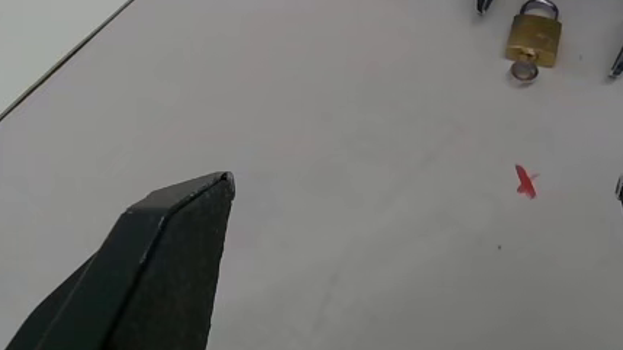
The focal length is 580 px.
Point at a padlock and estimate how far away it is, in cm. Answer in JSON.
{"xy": [535, 38], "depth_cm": 26.1}
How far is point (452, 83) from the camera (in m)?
0.26
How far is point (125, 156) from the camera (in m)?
0.24
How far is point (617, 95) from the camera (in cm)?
25.1
